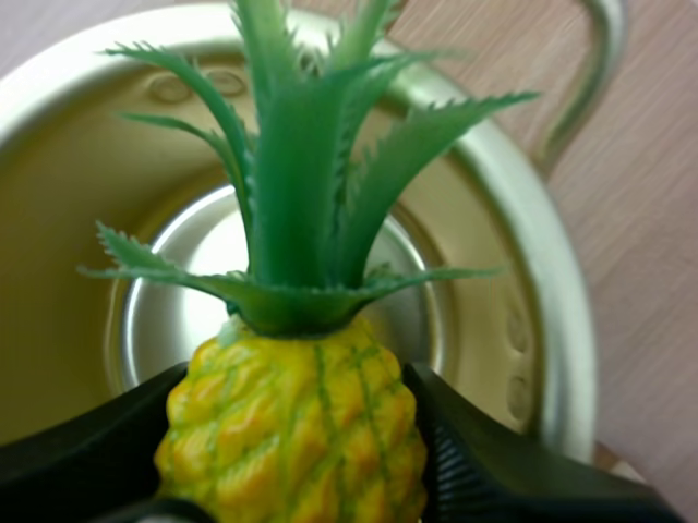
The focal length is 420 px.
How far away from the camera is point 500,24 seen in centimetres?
16.5

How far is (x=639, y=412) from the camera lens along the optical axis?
15.1 cm

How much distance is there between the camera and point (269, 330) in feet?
0.28

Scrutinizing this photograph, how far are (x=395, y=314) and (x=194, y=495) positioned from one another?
3.70 inches

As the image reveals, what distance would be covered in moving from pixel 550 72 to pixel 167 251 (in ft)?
0.53

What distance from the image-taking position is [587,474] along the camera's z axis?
0.06 meters

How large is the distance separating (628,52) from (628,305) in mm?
97

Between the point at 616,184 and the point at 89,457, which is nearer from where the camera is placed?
the point at 89,457

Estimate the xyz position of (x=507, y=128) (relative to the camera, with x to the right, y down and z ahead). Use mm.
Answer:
(60, -53, 161)

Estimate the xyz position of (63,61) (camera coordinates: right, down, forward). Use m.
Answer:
(-0.069, -0.049, 0.100)

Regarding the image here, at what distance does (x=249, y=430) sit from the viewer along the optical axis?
73 mm

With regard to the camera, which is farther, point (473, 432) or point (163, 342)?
point (163, 342)

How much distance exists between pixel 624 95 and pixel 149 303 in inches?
7.75

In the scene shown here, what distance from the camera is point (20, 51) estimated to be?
178 millimetres

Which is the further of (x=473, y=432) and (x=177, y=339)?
(x=177, y=339)

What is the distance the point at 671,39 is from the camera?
0.16 m

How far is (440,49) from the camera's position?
6.53 inches

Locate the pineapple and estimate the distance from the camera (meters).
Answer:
[292,430], 0.073 meters
